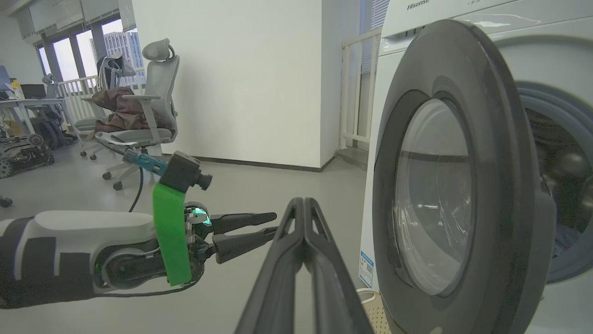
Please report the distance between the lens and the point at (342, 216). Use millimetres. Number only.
1117
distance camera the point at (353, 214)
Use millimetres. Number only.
1123
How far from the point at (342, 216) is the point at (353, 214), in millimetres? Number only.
57
